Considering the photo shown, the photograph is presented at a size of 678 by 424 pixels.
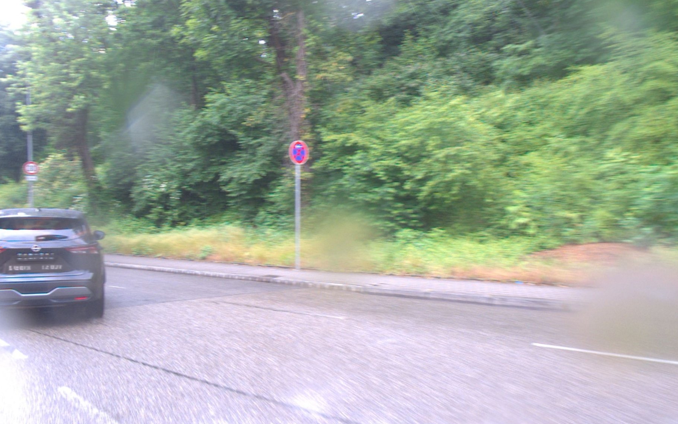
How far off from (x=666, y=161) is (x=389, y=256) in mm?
7555

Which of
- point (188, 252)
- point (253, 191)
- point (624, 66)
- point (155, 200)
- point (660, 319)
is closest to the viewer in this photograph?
point (660, 319)

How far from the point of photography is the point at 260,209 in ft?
76.1

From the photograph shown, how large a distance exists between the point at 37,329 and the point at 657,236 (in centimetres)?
1265

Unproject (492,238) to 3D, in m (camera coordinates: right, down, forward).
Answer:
(4.02, 0.66, 15.75)

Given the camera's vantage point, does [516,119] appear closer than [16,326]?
No

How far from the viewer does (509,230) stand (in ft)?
51.5

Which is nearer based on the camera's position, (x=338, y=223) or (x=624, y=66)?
(x=624, y=66)

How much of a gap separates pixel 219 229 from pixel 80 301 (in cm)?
1409

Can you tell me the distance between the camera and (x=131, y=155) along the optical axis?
99.0 feet

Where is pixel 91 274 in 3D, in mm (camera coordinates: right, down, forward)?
(-3321, 799, 8153)

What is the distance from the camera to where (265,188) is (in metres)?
23.2

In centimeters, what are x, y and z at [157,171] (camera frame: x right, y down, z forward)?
(-838, -178, 2803)

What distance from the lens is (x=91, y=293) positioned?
319 inches

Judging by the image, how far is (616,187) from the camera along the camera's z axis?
640 inches

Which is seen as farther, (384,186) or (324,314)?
(384,186)

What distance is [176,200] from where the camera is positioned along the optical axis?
24642 millimetres

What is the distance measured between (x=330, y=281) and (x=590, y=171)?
7.73 meters

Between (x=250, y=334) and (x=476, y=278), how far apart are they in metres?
6.50

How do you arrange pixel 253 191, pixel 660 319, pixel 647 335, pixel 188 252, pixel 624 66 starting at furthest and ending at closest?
1. pixel 253 191
2. pixel 188 252
3. pixel 624 66
4. pixel 660 319
5. pixel 647 335

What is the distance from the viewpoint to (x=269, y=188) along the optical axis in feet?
76.1

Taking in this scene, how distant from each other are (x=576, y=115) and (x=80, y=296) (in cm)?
1582

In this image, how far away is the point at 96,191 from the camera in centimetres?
2900
